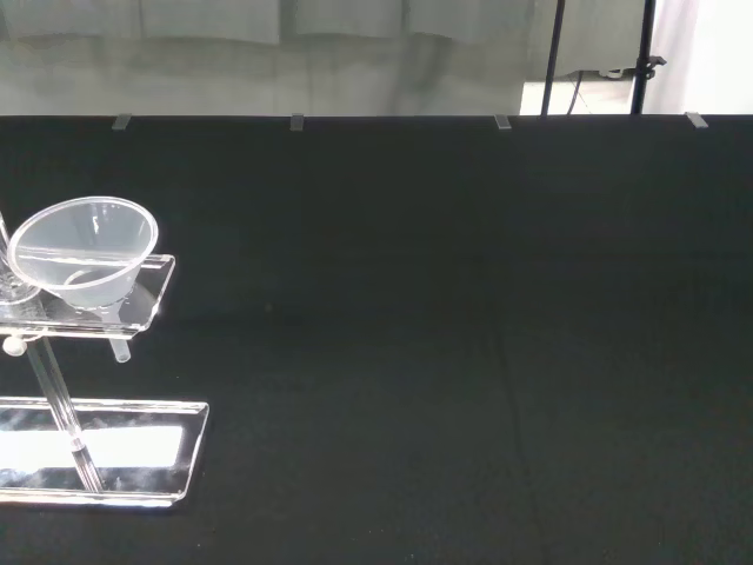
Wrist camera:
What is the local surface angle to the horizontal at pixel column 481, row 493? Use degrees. 0
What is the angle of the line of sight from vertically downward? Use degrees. 50
